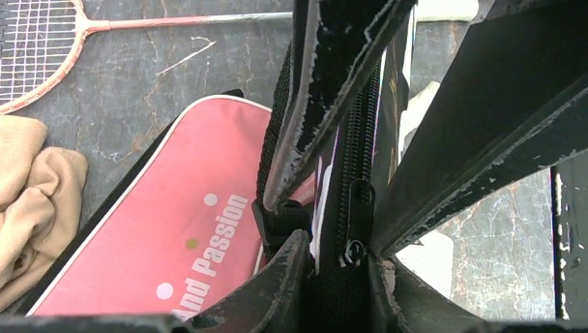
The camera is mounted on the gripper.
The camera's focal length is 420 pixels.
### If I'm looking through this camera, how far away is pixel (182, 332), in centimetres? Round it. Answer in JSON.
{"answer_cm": 3}

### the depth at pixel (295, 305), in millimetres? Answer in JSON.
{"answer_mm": 82}

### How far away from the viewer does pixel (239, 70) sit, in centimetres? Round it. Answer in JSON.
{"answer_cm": 44}

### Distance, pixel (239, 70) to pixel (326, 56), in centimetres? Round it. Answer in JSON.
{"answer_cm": 38}

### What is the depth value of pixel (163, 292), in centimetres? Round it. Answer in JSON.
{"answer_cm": 31}

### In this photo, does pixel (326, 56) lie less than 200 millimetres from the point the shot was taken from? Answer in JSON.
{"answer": true}

